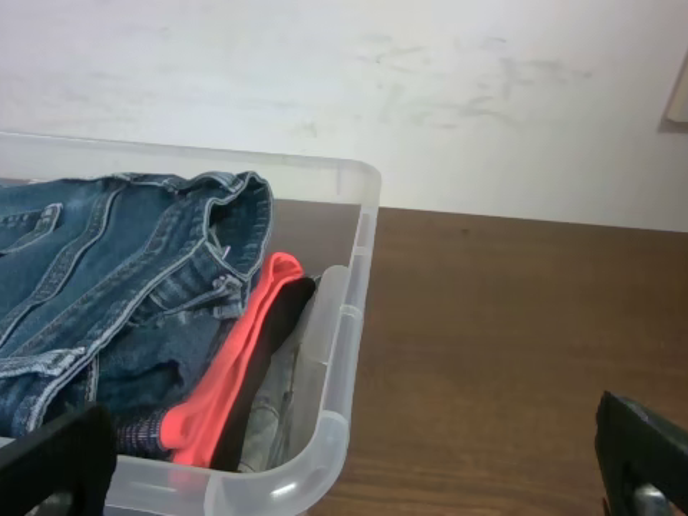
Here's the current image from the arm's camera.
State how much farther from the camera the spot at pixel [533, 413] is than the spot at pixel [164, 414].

14.5 cm

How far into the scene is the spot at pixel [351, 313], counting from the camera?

18.4 cm

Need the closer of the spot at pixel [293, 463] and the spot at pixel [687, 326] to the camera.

the spot at pixel [293, 463]

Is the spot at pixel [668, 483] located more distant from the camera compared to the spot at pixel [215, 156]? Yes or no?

no

